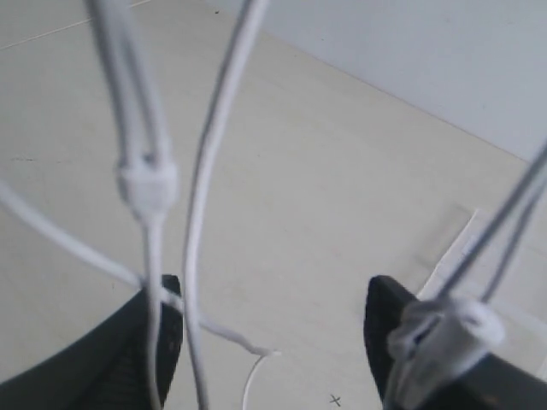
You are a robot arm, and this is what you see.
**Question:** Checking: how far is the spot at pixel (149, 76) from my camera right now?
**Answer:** About 598 millimetres.

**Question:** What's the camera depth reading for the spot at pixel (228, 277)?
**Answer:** About 396 millimetres.

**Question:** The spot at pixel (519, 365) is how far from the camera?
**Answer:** About 352 millimetres.

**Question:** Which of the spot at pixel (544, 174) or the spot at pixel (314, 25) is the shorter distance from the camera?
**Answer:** The spot at pixel (544, 174).

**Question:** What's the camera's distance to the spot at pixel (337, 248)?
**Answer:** About 424 millimetres.

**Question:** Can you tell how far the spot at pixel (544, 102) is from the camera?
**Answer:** About 464 millimetres.

